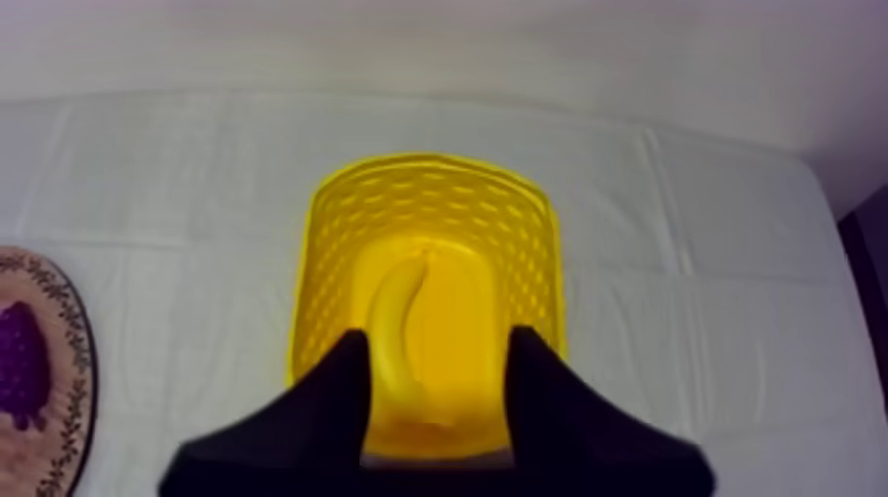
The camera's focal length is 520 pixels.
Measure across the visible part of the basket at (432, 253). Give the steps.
Actual span: about 17.3 cm
Edge pixels: (297, 295), (563, 319)
Span in the image = sqrt((563 - 297)^2 + (319 - 295)^2) = 267 px
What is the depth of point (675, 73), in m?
0.499
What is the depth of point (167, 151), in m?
0.460
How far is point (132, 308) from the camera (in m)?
0.388
